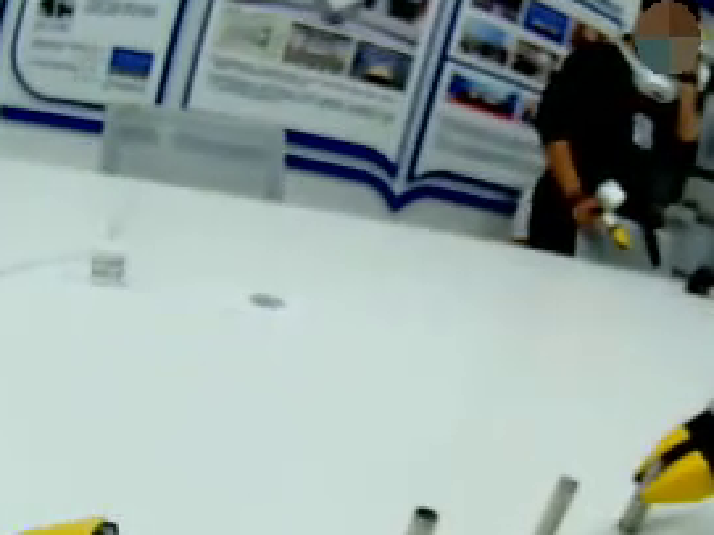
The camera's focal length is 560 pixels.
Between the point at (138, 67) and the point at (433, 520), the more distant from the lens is the point at (138, 67).
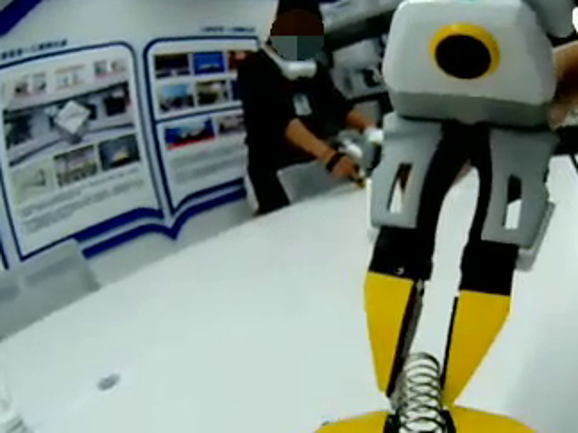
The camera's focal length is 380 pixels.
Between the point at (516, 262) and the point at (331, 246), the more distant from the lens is the point at (331, 246).
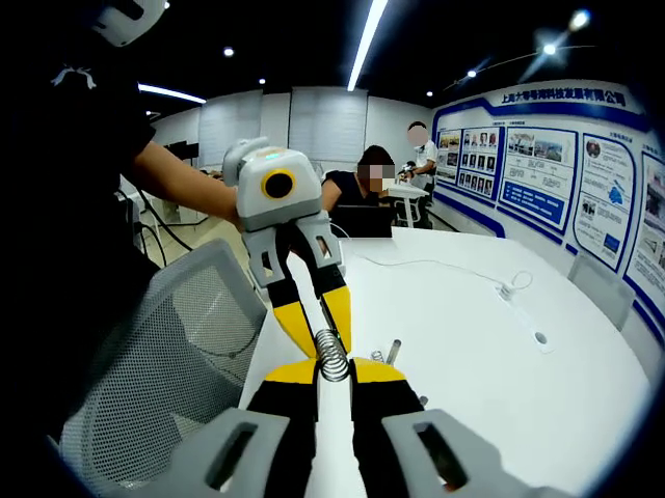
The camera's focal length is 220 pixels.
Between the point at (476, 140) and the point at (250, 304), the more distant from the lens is the point at (476, 140).
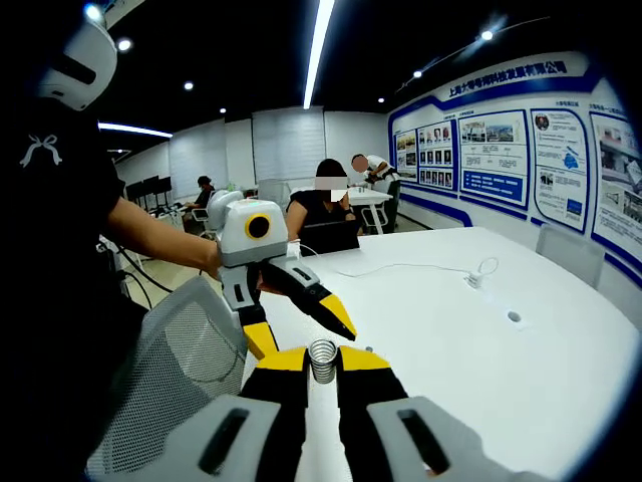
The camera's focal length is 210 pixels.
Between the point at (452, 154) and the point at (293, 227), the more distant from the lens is the point at (452, 154).
